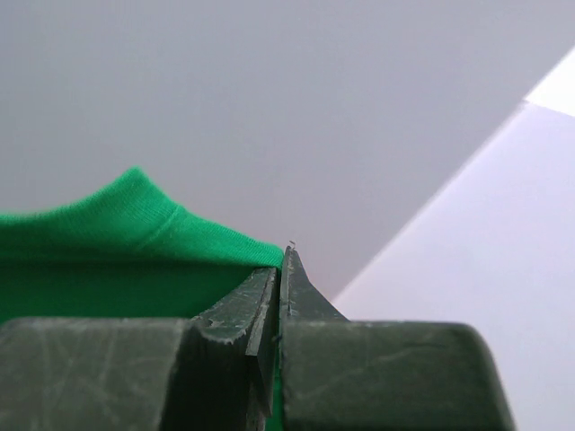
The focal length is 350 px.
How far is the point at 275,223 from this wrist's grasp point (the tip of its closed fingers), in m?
0.49

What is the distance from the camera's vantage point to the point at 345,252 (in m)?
0.68

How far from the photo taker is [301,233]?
2.147ft

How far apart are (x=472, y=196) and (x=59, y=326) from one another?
626mm

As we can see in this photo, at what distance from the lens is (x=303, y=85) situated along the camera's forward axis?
53.7 cm

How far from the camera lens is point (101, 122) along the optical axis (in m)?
0.54

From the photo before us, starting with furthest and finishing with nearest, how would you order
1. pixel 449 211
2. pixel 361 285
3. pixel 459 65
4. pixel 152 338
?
1. pixel 361 285
2. pixel 449 211
3. pixel 459 65
4. pixel 152 338

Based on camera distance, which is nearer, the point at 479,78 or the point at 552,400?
the point at 552,400

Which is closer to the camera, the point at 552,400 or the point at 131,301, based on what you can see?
the point at 131,301

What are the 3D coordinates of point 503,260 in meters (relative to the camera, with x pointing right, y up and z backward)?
(0.282, -0.064, -0.474)

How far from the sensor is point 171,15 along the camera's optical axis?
1.579 feet

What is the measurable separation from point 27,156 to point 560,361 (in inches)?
30.02

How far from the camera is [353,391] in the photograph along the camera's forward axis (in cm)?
3.0

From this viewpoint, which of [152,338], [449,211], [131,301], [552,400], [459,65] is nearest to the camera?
[152,338]

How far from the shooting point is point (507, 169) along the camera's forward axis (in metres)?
0.55

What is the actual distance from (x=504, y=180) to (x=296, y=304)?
22.01 inches

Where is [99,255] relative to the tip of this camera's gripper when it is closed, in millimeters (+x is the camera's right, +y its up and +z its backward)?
(-101, -4, -42)

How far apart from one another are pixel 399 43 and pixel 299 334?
57.1 cm

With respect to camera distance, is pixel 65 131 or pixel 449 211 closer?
pixel 65 131

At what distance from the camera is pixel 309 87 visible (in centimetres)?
53.9

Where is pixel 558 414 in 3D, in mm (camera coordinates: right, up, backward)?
(265, -202, -352)

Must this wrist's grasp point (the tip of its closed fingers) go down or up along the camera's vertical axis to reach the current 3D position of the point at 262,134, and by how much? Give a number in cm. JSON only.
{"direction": "up", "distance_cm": 14.6}

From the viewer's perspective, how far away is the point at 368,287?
2.190 ft

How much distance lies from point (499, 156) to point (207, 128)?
472mm

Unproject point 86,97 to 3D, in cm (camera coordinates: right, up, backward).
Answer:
(-30.8, 17.2, -51.7)

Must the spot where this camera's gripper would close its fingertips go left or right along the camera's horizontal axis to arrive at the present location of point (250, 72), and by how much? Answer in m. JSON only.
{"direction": "left", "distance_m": 0.061}

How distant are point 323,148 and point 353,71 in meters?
0.13
